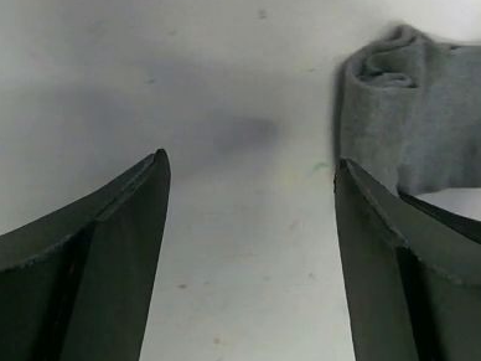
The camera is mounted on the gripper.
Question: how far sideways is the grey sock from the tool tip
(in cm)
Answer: Right 9.0 cm

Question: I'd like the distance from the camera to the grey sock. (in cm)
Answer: 24.4 cm

